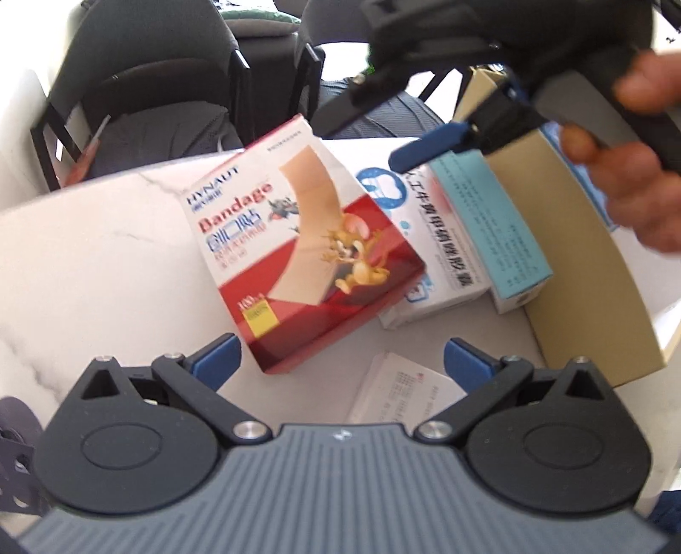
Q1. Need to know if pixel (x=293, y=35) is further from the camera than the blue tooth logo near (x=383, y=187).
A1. yes

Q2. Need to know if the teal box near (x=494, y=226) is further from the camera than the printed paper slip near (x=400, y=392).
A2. yes

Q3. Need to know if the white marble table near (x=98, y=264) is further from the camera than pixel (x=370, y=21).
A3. yes

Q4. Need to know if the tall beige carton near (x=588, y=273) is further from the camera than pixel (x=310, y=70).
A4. no

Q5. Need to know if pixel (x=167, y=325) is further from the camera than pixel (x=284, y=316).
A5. yes

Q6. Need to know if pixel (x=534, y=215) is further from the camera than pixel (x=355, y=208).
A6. yes

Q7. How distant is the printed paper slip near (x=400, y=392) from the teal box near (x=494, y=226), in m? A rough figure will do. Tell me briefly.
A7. 0.13 m or so.

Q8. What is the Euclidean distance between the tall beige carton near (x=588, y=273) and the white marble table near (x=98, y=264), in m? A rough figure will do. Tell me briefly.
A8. They're about 0.38 m apart.

